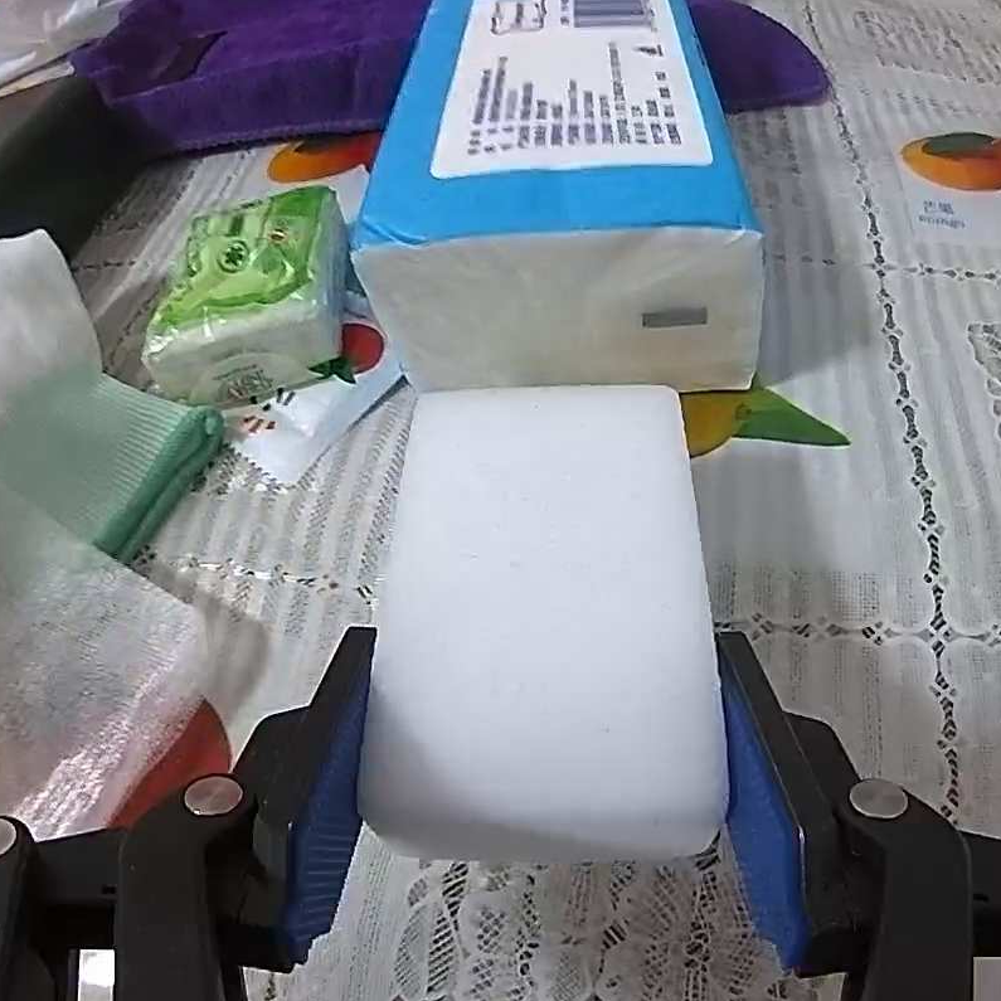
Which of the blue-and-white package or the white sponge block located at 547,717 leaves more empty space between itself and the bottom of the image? the blue-and-white package
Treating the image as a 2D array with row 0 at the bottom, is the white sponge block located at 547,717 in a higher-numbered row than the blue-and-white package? no
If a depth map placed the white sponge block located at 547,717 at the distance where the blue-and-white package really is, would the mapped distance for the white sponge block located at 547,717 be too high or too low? too high
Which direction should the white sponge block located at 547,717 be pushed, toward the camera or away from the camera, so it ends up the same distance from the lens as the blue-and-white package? away from the camera
